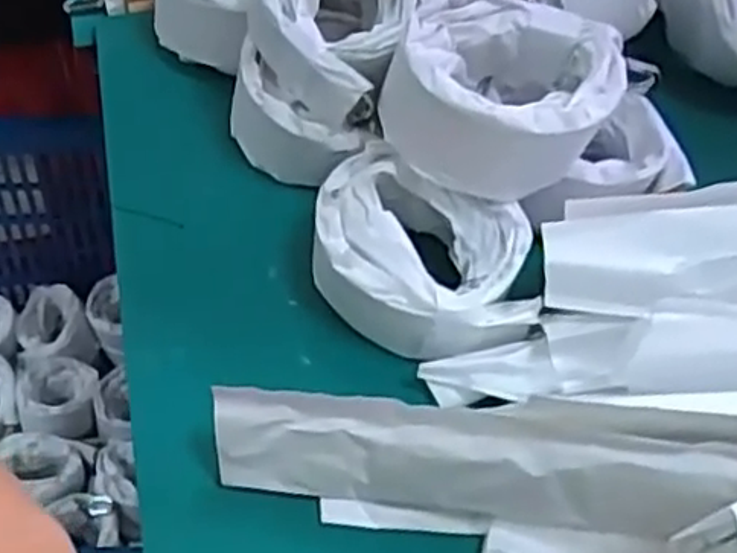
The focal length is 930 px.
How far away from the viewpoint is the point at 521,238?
0.438 m

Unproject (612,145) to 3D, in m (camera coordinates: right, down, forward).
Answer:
(0.123, -0.070, 0.509)

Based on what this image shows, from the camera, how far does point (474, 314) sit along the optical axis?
1.368 feet

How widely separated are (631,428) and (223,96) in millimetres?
295

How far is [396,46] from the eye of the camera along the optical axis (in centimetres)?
44.9

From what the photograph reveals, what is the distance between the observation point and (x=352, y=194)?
444mm

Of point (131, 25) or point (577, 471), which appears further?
point (131, 25)

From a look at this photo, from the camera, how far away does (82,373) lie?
1.133 metres

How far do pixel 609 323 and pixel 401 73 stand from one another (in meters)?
0.146

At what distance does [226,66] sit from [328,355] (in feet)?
0.631

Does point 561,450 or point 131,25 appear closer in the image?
point 561,450

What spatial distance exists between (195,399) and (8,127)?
0.655 m

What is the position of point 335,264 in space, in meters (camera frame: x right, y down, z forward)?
(-0.016, -0.006, 0.430)

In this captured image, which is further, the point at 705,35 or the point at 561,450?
the point at 705,35

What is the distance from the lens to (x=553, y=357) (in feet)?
1.390

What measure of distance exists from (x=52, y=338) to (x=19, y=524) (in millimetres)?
923

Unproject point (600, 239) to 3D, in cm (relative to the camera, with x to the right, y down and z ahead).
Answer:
(9.2, -1.7, 40.5)

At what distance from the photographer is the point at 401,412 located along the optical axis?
1.220 feet

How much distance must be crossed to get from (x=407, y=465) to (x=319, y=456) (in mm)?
35

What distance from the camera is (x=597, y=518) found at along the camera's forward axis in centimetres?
39.2

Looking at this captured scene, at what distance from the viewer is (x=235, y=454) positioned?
0.391 m
